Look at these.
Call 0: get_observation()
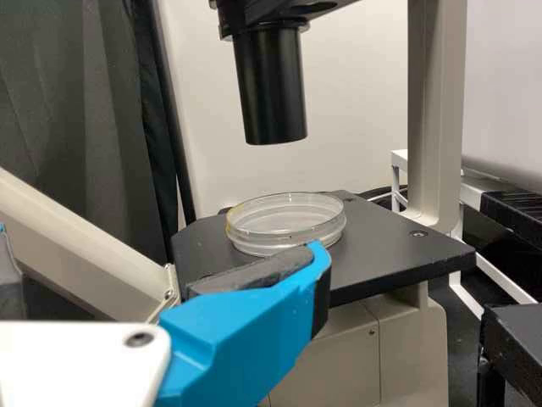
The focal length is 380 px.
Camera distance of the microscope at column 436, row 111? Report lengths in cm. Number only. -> 29.0
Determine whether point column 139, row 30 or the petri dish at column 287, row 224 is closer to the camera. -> petri dish at column 287, row 224
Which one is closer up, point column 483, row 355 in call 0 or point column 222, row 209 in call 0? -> point column 483, row 355 in call 0
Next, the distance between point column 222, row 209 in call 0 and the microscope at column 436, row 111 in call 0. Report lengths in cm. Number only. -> 78.6
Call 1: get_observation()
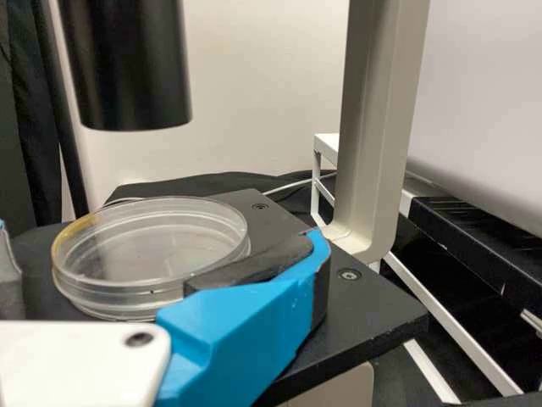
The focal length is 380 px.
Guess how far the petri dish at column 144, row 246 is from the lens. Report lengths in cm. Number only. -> 17.7
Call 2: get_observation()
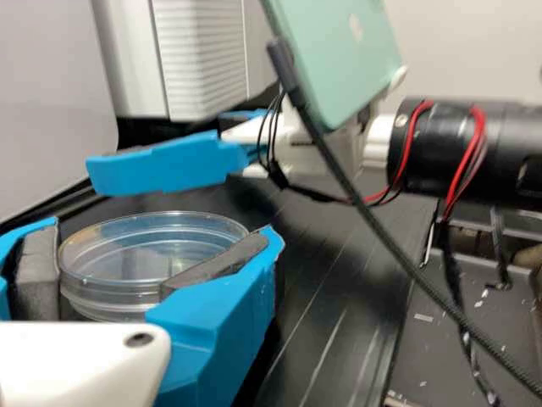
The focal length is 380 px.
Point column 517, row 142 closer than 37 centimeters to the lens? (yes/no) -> Yes
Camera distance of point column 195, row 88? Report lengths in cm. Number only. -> 33.5
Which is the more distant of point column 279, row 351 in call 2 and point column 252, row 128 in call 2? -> point column 252, row 128 in call 2
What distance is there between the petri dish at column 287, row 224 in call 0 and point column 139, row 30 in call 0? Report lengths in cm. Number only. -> 77.1
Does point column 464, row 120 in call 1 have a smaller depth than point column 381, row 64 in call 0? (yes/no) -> Yes
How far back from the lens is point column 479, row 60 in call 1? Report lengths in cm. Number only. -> 26.8
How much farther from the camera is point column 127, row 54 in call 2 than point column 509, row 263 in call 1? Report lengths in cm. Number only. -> 8.5
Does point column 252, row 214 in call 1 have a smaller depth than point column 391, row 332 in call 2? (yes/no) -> No
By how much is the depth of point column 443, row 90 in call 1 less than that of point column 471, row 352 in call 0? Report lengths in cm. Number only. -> 10.6
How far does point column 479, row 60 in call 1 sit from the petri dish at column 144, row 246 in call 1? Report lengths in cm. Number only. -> 25.4
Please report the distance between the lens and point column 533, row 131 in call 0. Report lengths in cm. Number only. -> 33.2
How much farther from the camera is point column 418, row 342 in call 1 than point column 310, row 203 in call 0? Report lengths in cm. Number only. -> 10.6
